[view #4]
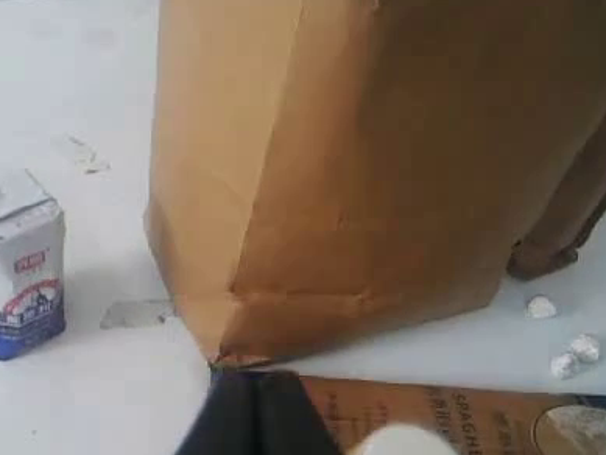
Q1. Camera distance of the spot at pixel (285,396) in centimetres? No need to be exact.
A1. 11

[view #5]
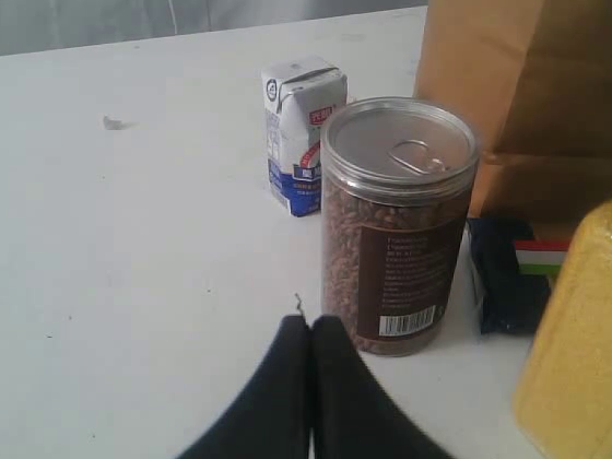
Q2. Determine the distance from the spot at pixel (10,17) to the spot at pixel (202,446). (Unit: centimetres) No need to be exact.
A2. 79

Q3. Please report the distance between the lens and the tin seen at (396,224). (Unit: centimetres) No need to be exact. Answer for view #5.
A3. 24

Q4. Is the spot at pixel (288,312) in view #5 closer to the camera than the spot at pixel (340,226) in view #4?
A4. yes

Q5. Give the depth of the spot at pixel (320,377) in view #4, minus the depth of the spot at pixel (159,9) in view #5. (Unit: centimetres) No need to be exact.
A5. -28

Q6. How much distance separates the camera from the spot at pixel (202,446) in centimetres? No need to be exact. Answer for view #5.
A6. 7

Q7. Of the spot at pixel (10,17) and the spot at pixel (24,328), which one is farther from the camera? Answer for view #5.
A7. spot at pixel (10,17)

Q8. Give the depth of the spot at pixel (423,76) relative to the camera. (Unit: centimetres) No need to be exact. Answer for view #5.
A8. 39

